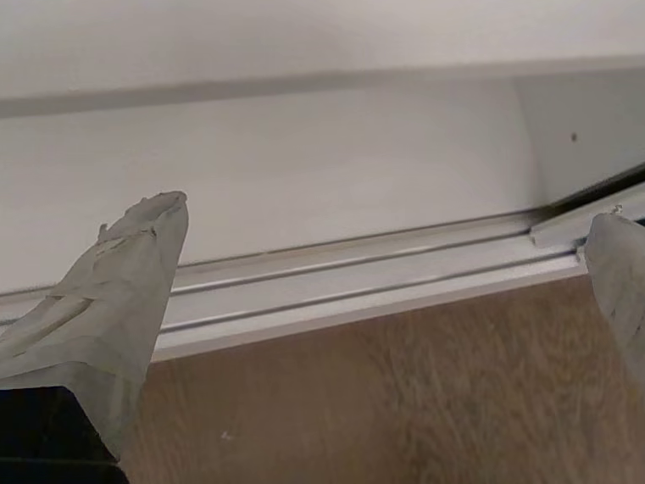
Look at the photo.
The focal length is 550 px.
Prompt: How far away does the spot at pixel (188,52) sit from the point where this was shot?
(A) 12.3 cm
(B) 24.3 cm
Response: B

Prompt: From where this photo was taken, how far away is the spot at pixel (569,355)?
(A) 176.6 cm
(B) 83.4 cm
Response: B

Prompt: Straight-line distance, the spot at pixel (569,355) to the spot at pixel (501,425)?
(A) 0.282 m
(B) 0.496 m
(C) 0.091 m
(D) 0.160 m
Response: D

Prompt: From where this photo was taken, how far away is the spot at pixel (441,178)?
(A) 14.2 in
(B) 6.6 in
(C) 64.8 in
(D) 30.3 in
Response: D

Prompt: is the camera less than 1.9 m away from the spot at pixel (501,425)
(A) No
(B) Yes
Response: B

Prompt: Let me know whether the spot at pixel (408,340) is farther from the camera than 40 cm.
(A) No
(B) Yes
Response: B

